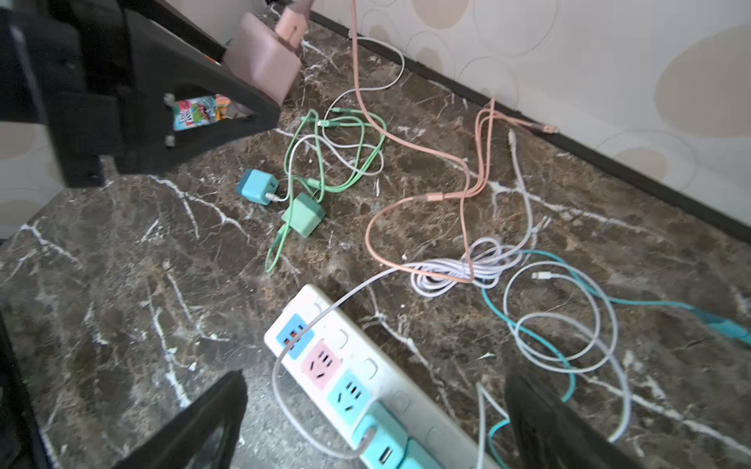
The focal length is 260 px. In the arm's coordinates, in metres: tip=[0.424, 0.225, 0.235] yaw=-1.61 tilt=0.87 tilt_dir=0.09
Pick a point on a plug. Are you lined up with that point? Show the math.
Plug: at (264, 63)
Going straight down, the gripper lands at: (403, 359)
Error right in the picture ~ -0.062 m
Error up in the picture ~ 0.156 m
Picture right, in the arm's axes = (cos(yaw), sin(yaw)) = (cos(-1.61), sin(-1.61)) = (-0.039, -0.999)
Picture up, in the arm's axes = (-sin(yaw), cos(yaw)) = (0.999, -0.039)
Move = error right * picture right + error up * picture up = -0.062 * (-0.039, -0.999) + 0.156 * (0.999, -0.039) = (0.158, 0.056) m
Target = tip + move = (0.424, 0.225) + (0.158, 0.056) = (0.582, 0.281) m
Length of the move = sqrt(0.158**2 + 0.056**2) = 0.168 m
Lined up (within 0.02 m)? 0.168 >= 0.02, so no
